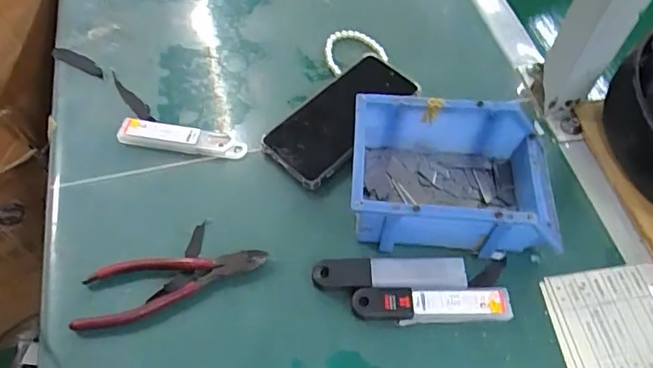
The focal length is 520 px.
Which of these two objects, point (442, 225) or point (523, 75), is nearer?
point (442, 225)

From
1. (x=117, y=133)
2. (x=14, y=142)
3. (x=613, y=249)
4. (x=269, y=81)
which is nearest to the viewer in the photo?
(x=613, y=249)

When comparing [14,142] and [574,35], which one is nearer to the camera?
[574,35]

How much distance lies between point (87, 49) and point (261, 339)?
401 mm

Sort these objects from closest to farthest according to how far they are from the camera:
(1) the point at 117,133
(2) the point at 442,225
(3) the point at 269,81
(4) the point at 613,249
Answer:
(2) the point at 442,225
(4) the point at 613,249
(1) the point at 117,133
(3) the point at 269,81

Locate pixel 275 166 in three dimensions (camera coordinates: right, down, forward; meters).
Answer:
(-0.051, -0.017, 0.513)

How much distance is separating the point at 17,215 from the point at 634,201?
31.53 inches

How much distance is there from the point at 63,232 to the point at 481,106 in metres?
0.395

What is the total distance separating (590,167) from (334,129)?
0.851 feet

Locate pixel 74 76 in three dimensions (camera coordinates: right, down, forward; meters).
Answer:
(-0.279, -0.119, 0.575)

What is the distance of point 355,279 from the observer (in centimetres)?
44.0

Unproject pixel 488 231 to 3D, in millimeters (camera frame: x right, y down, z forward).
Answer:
(133, 39, 424)

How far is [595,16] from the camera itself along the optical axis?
45.4 cm

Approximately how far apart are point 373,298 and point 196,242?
169mm

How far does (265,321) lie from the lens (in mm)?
429

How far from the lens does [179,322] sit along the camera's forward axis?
0.423m

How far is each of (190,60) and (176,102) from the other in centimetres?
6.3

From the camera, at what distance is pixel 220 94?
0.566m

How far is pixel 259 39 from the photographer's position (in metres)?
0.613

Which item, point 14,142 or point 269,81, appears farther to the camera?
point 14,142

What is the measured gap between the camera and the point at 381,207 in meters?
0.403

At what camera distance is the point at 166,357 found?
41.0 centimetres

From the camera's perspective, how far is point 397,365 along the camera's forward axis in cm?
40.8
